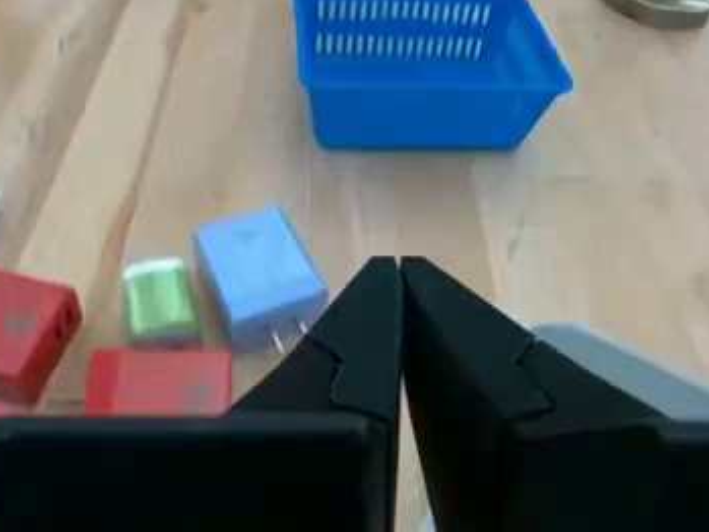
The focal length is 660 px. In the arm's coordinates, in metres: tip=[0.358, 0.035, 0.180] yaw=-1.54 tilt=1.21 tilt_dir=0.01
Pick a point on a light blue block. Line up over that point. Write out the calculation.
Light blue block: at (259, 271)
Going straight down, the gripper lands: below the picture
Gap right in the picture: about -0.034 m
Gap up in the picture: about 0.119 m
Picture right, in the arm's axes = (cos(yaw), sin(yaw)) = (cos(-1.54), sin(-1.54)) = (0.031, -1.000)
Picture up, in the arm's axes = (-sin(yaw), cos(yaw)) = (1.000, 0.031)
Move = gap right * picture right + gap up * picture up = -0.034 * (0.031, -1.000) + 0.119 * (1.000, 0.031) = (0.118, 0.038) m
New position = tip + move = (0.358, 0.035) + (0.118, 0.038) = (0.476, 0.073) m
Distance to move = sqrt(0.118^2 + 0.038^2) = 0.124 m
Lined up to begin with (within 0.02 m)? 0.124 >= 0.02, so no
